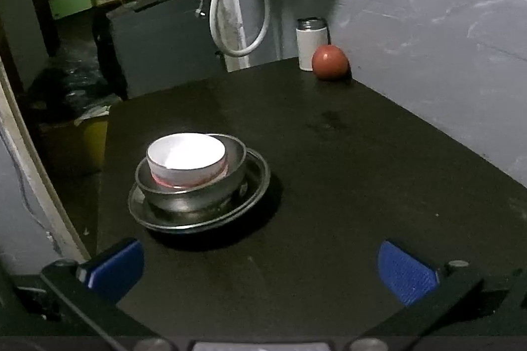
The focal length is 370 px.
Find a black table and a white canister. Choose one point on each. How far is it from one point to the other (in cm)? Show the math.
Black table: at (356, 179), depth ≈ 43.6 cm
White canister: at (310, 38), depth ≈ 74.7 cm
Offset in the image plane ≈ 26.5 cm
Depth offset = 74.7 - 43.6 = 31.1 cm
Distance = sqrt(offset in the image plane^2 + depth offset^2) = sqrt(26.5^2 + 31.1^2) = 40.9 cm
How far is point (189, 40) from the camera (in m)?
1.396
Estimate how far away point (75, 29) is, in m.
1.913
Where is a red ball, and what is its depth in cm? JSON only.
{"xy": [329, 62], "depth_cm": 69.4}
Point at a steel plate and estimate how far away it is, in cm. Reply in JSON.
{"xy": [257, 192], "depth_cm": 38.7}
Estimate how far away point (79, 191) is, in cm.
183.0
